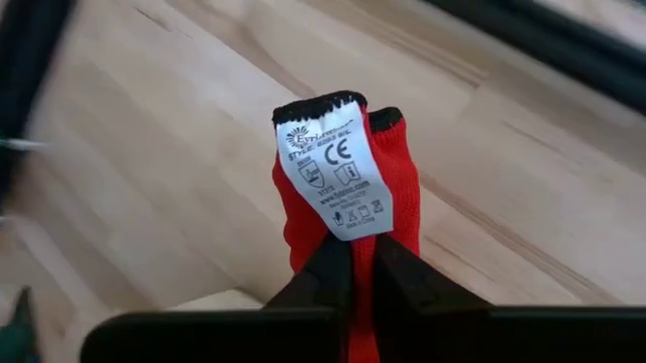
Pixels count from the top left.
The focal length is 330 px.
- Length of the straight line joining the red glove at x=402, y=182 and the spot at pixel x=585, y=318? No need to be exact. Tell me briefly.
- ~0.06m
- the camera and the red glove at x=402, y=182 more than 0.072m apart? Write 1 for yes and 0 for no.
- 1
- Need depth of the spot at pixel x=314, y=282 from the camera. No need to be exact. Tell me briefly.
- Estimated at 0.07m.
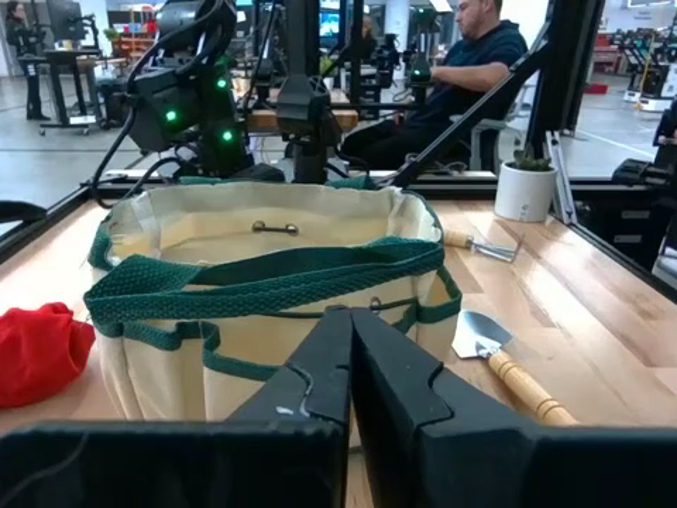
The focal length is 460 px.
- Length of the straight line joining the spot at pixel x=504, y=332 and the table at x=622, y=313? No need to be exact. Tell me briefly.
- ~0.13m
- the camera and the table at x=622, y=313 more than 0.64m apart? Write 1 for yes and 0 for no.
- 0
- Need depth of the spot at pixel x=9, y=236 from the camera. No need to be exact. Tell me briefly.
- Estimated at 0.57m.
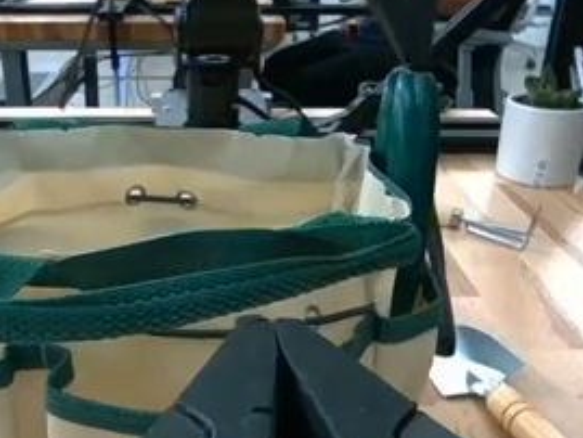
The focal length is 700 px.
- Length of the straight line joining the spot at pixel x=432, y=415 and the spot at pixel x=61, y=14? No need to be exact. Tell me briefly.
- ~1.08m
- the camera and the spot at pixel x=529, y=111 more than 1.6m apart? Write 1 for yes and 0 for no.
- 0
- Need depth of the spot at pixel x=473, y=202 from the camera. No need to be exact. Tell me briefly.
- Estimated at 0.66m.
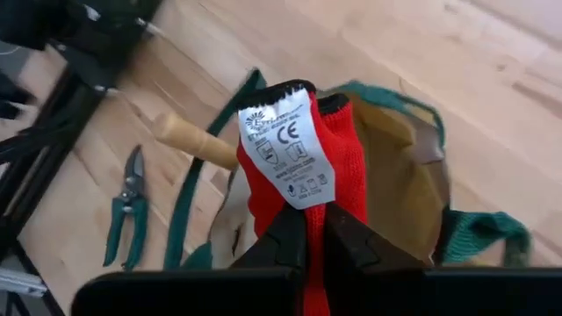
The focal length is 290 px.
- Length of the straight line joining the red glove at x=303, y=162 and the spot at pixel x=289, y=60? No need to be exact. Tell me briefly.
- ~0.26m
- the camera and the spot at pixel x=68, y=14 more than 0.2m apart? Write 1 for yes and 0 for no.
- 1
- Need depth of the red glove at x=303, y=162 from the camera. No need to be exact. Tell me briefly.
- Estimated at 0.08m.
